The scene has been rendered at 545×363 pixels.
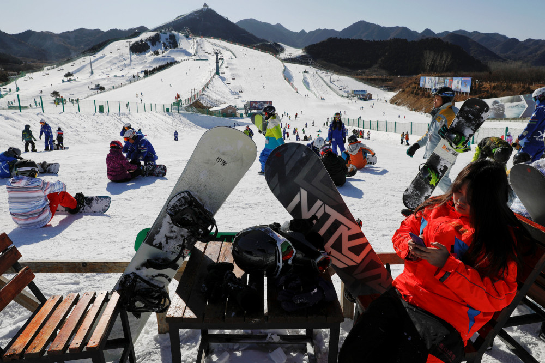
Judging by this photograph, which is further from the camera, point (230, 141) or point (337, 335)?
point (230, 141)

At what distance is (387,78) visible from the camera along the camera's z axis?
76.1m

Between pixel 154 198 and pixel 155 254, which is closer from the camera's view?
pixel 155 254

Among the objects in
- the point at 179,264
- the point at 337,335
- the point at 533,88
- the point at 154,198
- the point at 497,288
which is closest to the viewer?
the point at 497,288

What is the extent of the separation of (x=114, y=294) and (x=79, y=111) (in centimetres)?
2423

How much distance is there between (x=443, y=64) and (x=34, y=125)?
3366 inches

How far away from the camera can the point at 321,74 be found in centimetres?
7338

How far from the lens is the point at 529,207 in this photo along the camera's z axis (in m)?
2.29

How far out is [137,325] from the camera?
2.41 meters

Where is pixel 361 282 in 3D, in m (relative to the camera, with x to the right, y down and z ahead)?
(0.72, 0.82, 2.52)

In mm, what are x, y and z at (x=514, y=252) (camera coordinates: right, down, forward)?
(1265, 369, 1615)

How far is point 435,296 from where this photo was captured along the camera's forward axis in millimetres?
1696

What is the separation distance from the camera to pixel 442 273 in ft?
5.20

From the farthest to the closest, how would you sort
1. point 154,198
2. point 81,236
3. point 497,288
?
point 154,198, point 81,236, point 497,288

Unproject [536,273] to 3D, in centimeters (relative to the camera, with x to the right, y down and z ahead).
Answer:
(150, 53, 176)

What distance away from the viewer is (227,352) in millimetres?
2436

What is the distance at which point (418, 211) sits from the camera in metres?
2.20

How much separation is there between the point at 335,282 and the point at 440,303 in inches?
66.4

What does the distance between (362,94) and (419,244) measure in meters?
59.8

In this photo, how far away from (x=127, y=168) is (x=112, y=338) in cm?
544

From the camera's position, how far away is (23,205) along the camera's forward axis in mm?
4422

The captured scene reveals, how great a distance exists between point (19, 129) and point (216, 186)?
1817 cm
